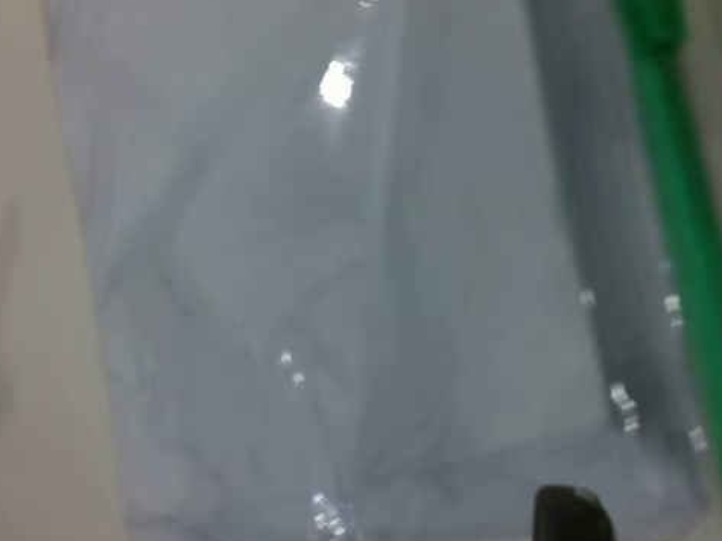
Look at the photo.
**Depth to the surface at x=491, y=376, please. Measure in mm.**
The depth is 198 millimeters.

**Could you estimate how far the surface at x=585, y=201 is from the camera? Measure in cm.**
Around 17.7 centimeters.

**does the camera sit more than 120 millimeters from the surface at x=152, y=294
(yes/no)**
Yes

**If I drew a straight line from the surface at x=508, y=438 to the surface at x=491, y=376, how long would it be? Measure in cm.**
Just about 1.4 centimeters.

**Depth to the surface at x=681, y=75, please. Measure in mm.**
Approximately 160 millimeters.

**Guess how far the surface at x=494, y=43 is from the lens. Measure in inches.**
Estimated at 7.5 inches.

